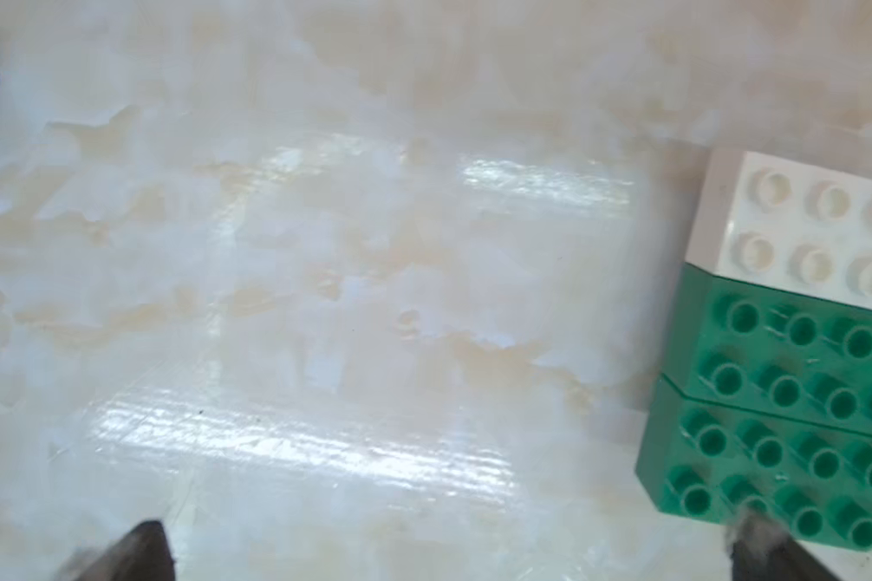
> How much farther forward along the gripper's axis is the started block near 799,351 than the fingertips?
In the pointing direction, the distance still to close between the jaws and the started block near 799,351 is 0.069 metres.
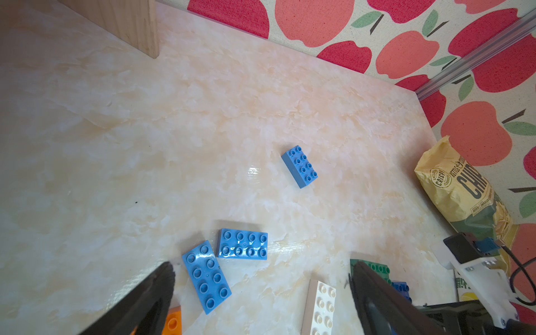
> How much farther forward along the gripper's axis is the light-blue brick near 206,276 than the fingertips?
In the pointing direction, the distance still to close between the jaws and the light-blue brick near 206,276 is 0.072 metres.
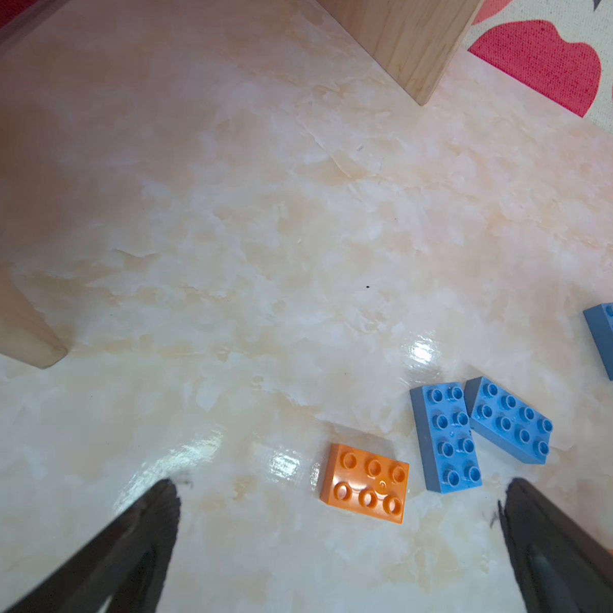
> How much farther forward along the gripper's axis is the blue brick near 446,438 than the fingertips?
In the pointing direction, the distance still to close between the jaws and the blue brick near 446,438 is 0.104 metres.
